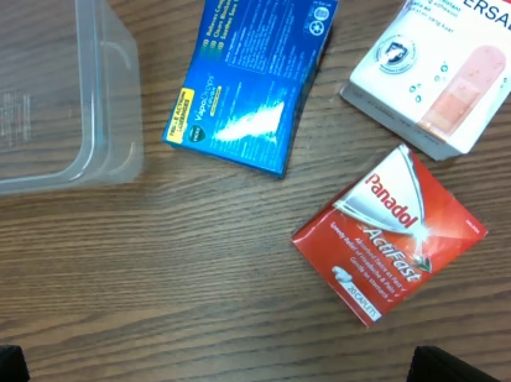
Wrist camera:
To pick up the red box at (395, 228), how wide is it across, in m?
~0.085 metres
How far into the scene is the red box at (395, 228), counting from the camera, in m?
~0.234 metres
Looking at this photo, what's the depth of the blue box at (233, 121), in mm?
~249 millimetres
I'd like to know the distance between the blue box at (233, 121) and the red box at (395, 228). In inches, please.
~4.6 inches
